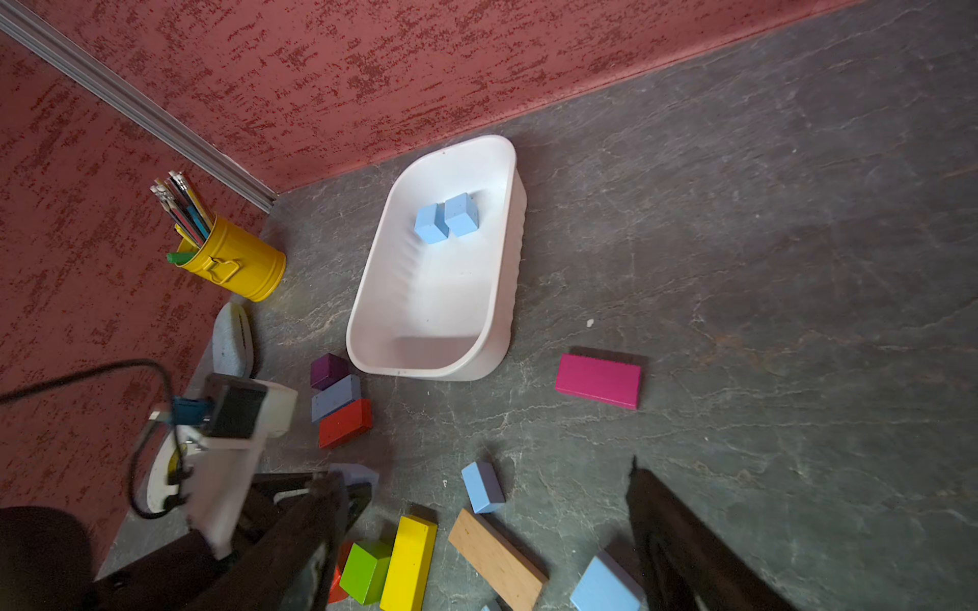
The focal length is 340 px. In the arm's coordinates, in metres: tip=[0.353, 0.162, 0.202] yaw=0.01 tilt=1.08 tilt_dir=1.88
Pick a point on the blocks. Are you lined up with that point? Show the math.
Blocks: pixel (481, 485)
Going straight down, the gripper lands at: (616, 511)
Gap right in the image ~ -0.088 m
Gap up in the image ~ 0.015 m
Image right, in the arm's axes = (cos(yaw), sin(yaw)) = (cos(0.01), sin(0.01)) = (1.000, 0.010)
Image up, in the arm's axes = (-sin(yaw), cos(yaw)) = (-0.010, 1.000)
Move = gap right * image right + gap up * image up = -0.088 * (1.000, 0.010) + 0.015 * (-0.010, 1.000) = (-0.088, 0.014) m
Target = tip + move = (0.353, 0.162) + (-0.088, 0.014) = (0.265, 0.176) m
Length of the move = sqrt((-0.088)**2 + 0.014**2) = 0.089 m
Lined up (within 0.02 m)? 0.089 >= 0.02, so no
